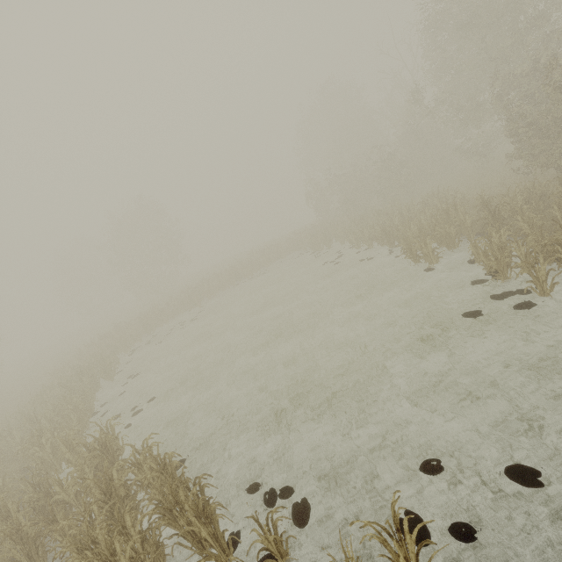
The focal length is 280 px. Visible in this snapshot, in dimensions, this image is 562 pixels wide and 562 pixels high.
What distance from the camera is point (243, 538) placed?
589 cm

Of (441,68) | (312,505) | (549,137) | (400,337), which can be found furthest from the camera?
(441,68)

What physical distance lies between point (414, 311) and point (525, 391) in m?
4.97

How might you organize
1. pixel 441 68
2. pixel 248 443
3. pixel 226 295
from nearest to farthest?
pixel 248 443
pixel 441 68
pixel 226 295

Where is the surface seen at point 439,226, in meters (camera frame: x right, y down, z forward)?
(7.49, -2.59, 13.28)

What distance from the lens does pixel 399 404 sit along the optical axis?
24.4ft

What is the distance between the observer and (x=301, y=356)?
1170 cm

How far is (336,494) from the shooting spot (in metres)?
5.95

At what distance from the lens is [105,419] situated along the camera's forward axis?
550 inches

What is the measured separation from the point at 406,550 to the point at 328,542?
2016mm

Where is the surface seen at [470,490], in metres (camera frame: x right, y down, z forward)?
(3.39, 3.76, 5.04)

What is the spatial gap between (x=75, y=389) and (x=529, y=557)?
19424mm

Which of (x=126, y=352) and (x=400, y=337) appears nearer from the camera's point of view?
(x=400, y=337)

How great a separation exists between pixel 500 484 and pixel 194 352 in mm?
15340

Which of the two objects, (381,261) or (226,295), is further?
(226,295)

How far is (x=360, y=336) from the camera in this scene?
11.2 m

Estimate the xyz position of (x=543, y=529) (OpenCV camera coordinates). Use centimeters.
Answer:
(392, 371, 420)

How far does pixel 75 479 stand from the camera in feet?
26.7

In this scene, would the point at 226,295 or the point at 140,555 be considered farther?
the point at 226,295

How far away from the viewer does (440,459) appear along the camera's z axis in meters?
5.73

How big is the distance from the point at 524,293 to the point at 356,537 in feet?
26.2
